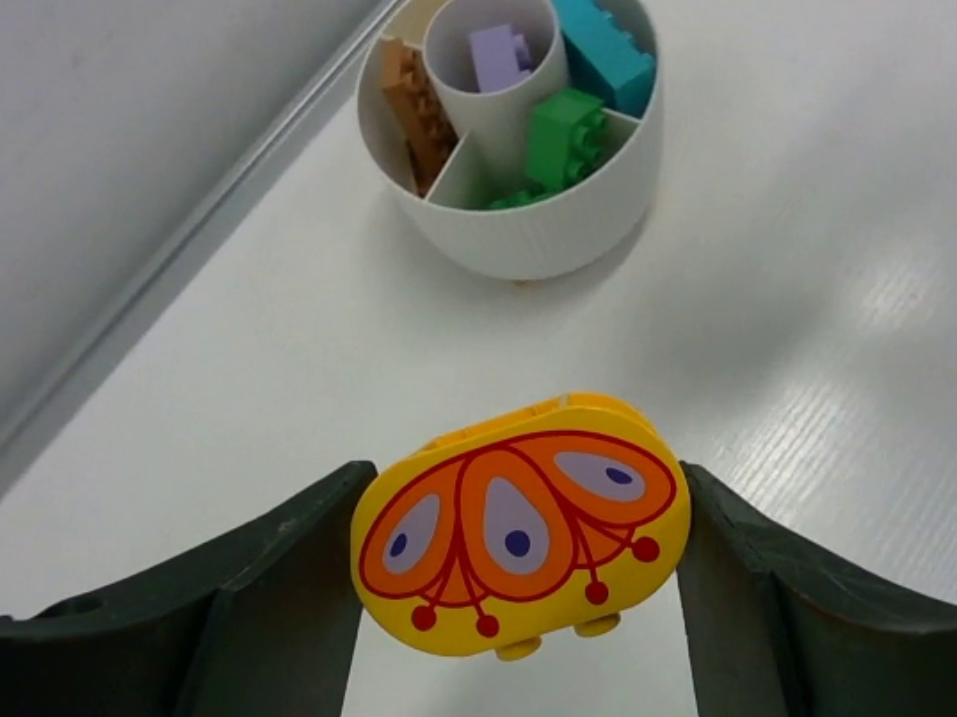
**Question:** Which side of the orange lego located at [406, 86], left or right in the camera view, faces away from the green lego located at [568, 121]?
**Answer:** left

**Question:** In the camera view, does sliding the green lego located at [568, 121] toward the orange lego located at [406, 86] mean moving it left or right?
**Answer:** left

